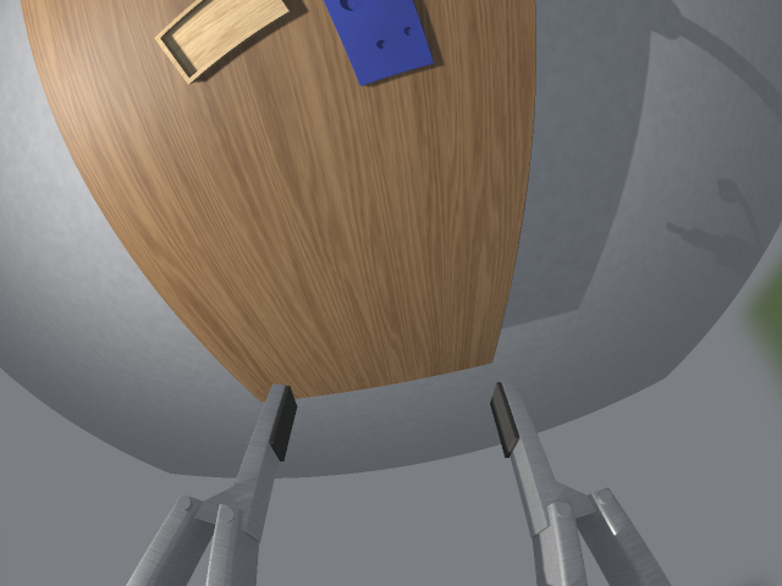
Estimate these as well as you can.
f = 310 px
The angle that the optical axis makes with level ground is 44°.
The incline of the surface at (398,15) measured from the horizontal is 0°.
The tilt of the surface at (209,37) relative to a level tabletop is 0°.
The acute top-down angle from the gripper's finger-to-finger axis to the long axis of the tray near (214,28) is 24°.
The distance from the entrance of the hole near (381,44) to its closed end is 0.5 centimetres.
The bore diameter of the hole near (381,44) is 0.9 centimetres.
